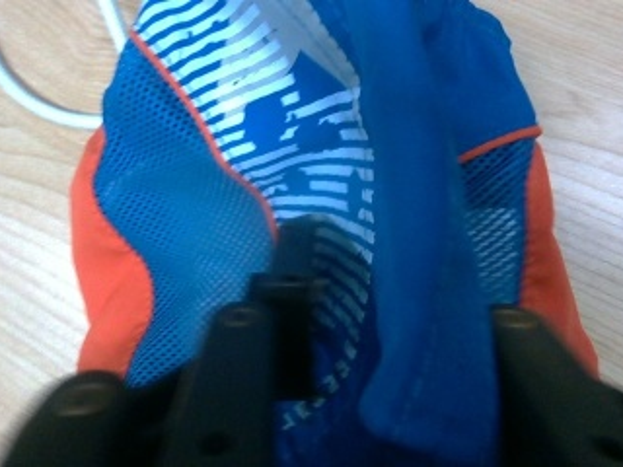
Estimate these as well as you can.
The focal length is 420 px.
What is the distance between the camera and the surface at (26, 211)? Approx. 16.7 centimeters.
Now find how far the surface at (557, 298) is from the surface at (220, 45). Approx. 10.3 centimeters.
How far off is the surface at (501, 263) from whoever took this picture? Approx. 9.8 centimeters.
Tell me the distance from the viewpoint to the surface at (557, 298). Approx. 11.2 centimeters.
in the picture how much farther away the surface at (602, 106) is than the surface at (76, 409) Approx. 8.1 centimeters.
